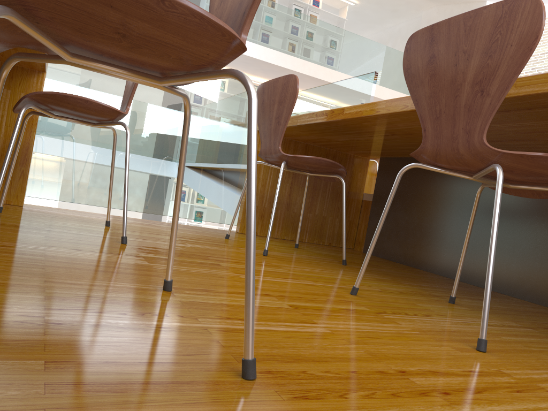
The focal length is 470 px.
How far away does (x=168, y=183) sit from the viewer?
2.38 metres

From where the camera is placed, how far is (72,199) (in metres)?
2.16

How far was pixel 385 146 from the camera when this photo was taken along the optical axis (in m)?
2.30

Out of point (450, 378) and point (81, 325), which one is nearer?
point (81, 325)

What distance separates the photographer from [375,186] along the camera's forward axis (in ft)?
8.93

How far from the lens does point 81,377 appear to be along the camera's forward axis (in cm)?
48

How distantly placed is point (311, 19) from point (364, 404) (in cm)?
810

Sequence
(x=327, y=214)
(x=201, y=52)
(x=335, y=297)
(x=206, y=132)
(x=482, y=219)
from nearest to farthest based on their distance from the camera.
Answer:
(x=201, y=52), (x=335, y=297), (x=482, y=219), (x=206, y=132), (x=327, y=214)

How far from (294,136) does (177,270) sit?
1492mm

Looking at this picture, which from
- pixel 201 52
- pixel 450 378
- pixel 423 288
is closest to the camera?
pixel 201 52

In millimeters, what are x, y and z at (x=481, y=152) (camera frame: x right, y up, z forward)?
(442, 114, 1012)

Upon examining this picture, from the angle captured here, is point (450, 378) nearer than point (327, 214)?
Yes

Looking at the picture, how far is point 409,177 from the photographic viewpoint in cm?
249

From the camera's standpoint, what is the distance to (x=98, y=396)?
445mm

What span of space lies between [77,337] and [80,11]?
1.25 ft

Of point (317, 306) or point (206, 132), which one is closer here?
point (317, 306)

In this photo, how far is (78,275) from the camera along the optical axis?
0.92m

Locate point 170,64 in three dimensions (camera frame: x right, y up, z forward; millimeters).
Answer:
(-133, 181, 611)

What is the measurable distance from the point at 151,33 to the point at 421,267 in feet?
6.69

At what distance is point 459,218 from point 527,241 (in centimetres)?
35

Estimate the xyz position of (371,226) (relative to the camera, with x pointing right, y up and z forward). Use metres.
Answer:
(0.56, -0.12, 2.70)

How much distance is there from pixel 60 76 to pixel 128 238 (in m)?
0.98

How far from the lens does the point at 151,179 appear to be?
2330 millimetres
